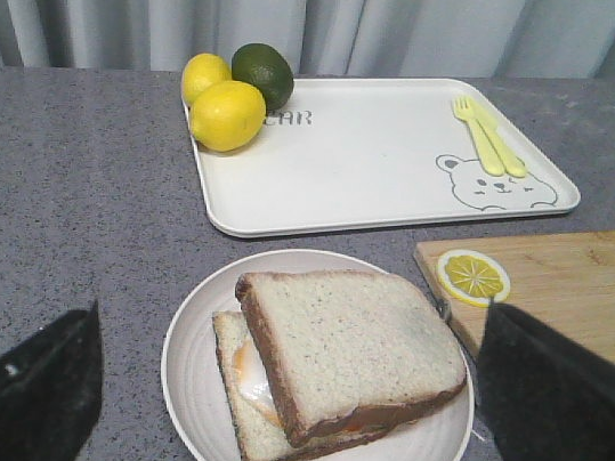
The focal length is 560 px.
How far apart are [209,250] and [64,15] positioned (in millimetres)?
387

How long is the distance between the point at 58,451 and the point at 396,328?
0.315 metres

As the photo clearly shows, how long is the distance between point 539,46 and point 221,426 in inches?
28.38

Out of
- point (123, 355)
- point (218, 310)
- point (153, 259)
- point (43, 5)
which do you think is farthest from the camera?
point (43, 5)

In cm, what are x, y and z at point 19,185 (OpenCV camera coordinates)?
(-25.0, -3.9, 48.0)

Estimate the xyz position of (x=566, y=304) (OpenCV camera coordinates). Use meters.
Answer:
(0.205, 0.058, 0.456)

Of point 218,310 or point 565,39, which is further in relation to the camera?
point 565,39

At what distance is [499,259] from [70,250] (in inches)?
13.82

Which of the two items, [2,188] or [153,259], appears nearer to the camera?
[153,259]

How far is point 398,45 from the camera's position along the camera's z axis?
2.499ft

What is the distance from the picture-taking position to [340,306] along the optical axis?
1.231 ft

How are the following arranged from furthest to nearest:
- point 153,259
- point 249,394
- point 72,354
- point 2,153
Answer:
point 2,153, point 153,259, point 249,394, point 72,354

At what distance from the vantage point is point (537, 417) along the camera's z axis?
0.087 metres

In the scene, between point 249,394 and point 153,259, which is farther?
point 153,259

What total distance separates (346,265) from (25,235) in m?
0.253

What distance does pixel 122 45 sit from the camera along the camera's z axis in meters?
0.688

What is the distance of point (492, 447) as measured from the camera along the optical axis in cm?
36.8

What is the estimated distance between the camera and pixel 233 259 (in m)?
0.453

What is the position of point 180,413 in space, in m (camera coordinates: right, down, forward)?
(-0.074, 0.107, 0.330)

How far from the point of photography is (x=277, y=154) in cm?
57.1

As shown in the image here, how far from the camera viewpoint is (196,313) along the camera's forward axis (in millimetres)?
387

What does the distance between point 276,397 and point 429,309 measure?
5.46 inches

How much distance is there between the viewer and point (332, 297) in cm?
37.8
